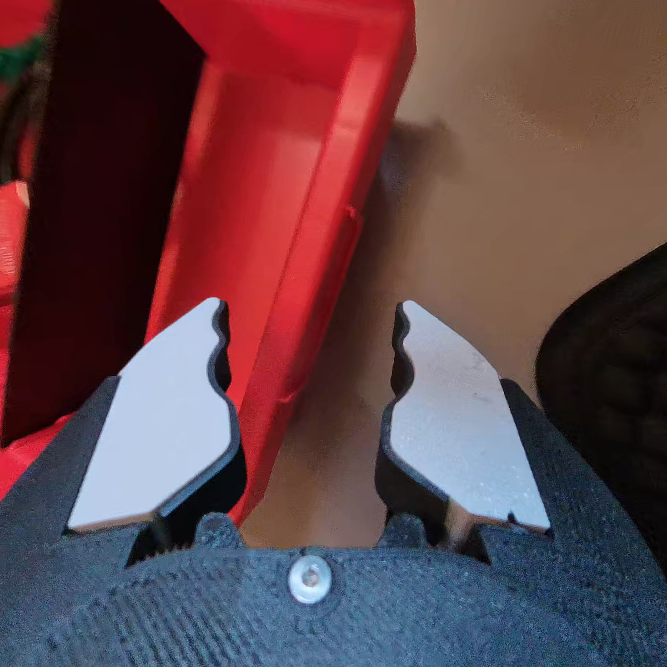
**Question:** Between point [606, 502] and point [182, 47], which is nearer the lens?
**Answer:** point [606, 502]

**Question:** How far from the camera would you say the black divider at pixel [103, 194] is? Round it. Spell it out.
**Answer:** fifteen centimetres

**Question:** From this vantage point, how far off is the red bin at pixel [325, 90]? Round it. Spell it out.
**Answer:** seventeen centimetres

**Question:** Check whether point [646, 471] lies at a greater depth than point [407, 139].
**Answer:** no

**Question:** Between the red bin at pixel [325, 90] and the black divider at pixel [103, 194], what's the distance? Round it. Spell it out.
**Answer:** eleven centimetres

**Question:** Point [161, 112] is less than 9 centimetres from camera, true?
**Answer:** no

